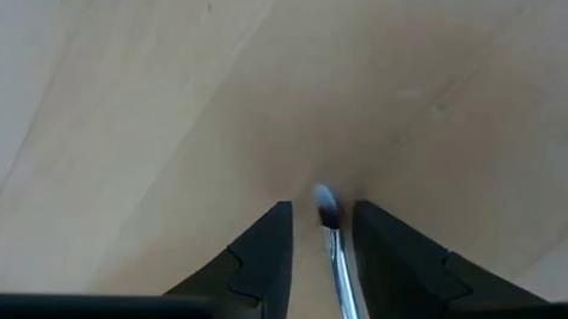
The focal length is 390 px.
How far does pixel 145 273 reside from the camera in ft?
0.428

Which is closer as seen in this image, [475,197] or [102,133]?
[475,197]

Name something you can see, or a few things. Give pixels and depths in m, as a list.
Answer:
- thin dark makeup brush (335, 265): 0.110 m

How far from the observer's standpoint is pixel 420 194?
101 millimetres

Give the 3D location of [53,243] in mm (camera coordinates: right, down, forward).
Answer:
(-83, 30, 138)

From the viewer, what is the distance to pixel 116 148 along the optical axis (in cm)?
12.0

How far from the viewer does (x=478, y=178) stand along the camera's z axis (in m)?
0.097

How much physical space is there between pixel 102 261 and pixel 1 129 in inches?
2.24

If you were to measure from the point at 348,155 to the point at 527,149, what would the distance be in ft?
0.139

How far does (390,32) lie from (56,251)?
0.438ft

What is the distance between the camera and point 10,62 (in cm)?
12.1

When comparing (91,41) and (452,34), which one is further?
(91,41)

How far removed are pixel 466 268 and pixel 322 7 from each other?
6.6cm

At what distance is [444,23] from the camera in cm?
8.9

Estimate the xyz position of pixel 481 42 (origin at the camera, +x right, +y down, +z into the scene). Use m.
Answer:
(0.045, -0.027, 0.089)

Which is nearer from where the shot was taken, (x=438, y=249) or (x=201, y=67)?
(x=438, y=249)

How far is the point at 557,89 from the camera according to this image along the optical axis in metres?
0.087

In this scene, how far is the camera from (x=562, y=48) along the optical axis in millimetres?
85
